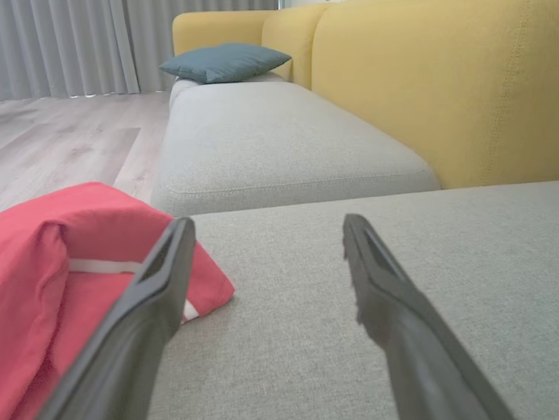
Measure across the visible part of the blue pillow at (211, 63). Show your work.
Real size ≈ 64.0 cm
Opposite edges: (159, 66), (289, 59)
Size in pixels = √((289 - 159)² + (66 - 59)²) = 130 px
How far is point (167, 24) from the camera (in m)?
3.41
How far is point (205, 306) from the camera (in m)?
0.30
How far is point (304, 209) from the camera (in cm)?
50.4
